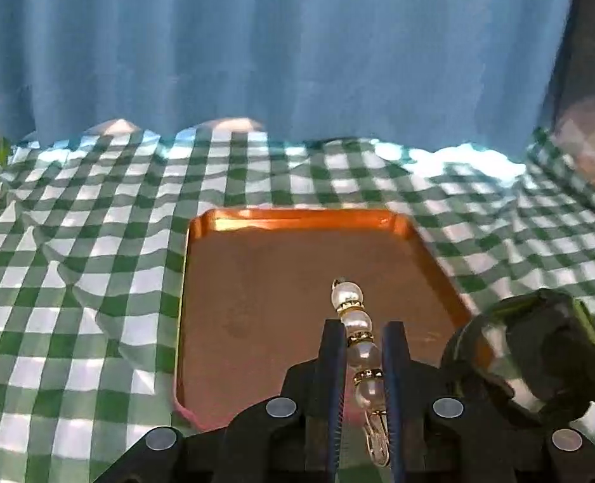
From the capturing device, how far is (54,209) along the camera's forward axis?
42.8 centimetres

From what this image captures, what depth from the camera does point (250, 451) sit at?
69 millimetres

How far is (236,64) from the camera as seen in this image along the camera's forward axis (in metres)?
0.560

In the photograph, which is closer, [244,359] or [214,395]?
[214,395]

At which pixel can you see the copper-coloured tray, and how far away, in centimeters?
[297,218], 44.2 centimeters

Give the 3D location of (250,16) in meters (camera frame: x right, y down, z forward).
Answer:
(-0.081, -0.331, 0.511)

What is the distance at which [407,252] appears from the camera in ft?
1.380

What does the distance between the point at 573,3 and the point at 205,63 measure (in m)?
0.662

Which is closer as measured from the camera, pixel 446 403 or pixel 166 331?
pixel 446 403

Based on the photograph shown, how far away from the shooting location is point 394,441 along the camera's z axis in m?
0.070

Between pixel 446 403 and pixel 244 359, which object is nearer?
pixel 446 403

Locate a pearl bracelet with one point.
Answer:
(360, 345)

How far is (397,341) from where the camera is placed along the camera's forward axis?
0.103m

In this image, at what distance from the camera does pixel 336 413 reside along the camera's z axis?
0.079 metres

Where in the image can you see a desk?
(11,307)

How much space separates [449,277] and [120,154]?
0.491 metres

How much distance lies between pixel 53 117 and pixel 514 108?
0.755m

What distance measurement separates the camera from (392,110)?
21.98 inches

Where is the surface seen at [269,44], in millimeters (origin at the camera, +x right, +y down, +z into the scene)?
(-50, -287, 523)
